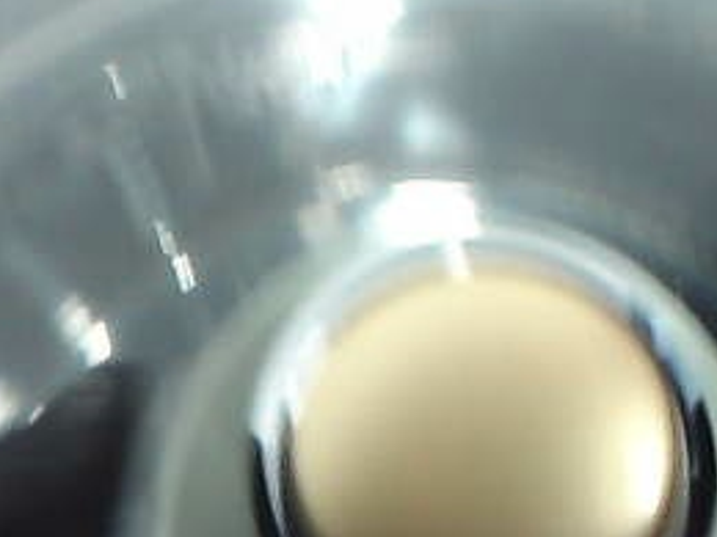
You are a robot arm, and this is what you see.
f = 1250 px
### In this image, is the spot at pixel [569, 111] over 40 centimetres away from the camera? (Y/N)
N

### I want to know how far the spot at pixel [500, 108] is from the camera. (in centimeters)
25.0 centimetres

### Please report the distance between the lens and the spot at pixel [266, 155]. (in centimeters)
25.1 centimetres

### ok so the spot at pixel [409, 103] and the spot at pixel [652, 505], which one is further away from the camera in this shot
The spot at pixel [409, 103]

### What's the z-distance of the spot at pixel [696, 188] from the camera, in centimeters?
24.6 centimetres

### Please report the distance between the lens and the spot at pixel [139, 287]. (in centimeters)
25.0 centimetres

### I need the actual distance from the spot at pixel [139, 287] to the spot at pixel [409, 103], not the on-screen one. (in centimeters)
6.4 centimetres

